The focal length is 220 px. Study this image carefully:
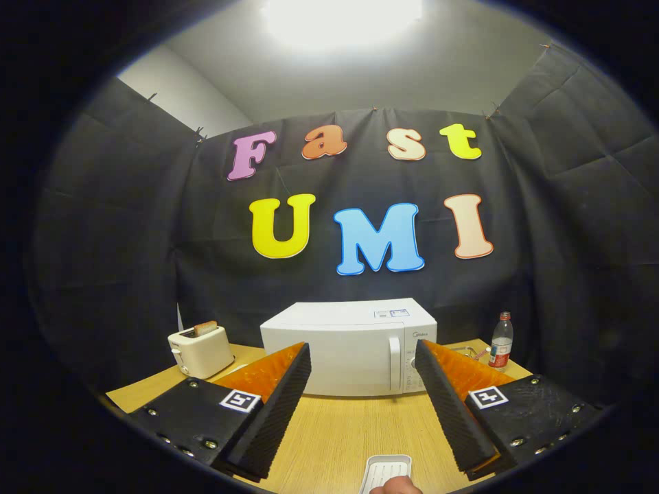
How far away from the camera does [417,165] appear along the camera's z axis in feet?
2.851

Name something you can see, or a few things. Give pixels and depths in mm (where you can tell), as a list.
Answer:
- red label (499,361): 378 mm
- cream toaster (200,350): 522 mm
- white microwave (348,350): 425 mm
- wooden table (357,429)
- small white tray (385,472)

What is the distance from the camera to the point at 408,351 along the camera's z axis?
1.300ft

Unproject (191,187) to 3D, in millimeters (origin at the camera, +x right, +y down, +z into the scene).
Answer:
(-774, -375, 1033)

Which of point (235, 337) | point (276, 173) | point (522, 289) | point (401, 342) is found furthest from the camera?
point (276, 173)

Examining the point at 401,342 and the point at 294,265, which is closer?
the point at 401,342

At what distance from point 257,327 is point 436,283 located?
0.764 meters

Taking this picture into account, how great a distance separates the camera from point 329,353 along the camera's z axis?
434mm

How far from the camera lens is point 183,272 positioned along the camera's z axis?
3.141 feet

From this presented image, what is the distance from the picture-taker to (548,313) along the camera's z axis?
18.45 inches

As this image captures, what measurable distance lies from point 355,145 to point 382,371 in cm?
102.8

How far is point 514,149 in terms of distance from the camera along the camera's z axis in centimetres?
65.3

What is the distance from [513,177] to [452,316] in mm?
747

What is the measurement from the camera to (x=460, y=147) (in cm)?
82.9

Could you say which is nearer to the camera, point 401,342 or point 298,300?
point 401,342

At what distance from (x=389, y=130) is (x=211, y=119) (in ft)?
6.312

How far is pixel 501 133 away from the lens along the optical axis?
2.351 ft

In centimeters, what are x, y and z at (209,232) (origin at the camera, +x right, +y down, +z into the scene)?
(-58.9, -8.3, 98.7)
